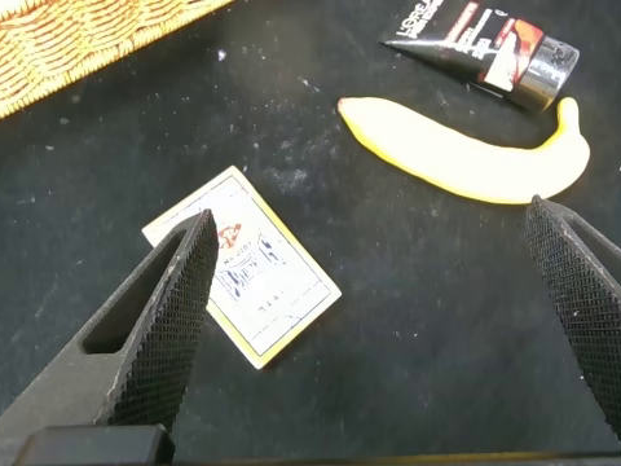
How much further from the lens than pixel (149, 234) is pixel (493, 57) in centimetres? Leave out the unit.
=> 4.3
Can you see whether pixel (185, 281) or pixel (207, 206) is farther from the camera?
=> pixel (207, 206)
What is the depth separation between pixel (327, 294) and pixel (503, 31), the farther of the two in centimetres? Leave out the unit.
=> 4.3
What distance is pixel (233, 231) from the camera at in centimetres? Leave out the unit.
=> 23.1
